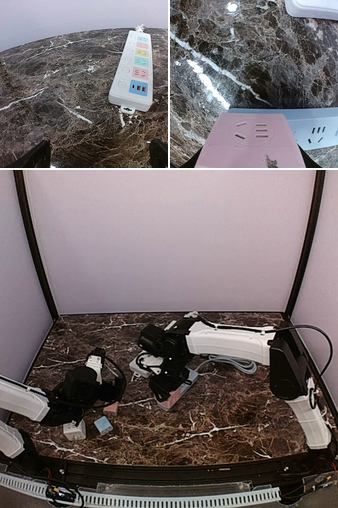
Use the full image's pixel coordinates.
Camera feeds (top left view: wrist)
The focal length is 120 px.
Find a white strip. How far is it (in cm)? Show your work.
Location: (133, 73)
Endpoints: (118, 64), (152, 75)
Size in pixels = sqrt((152 - 118)**2 + (75 - 64)**2) = 36 px
True size ~ 7.7 cm
Distance from the camera = focal length * true size / size in pixels = 120 * 7.7 / 36 = 25.7 cm
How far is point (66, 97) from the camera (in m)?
0.237
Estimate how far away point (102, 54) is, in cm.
33.6
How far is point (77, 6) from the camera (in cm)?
39.9
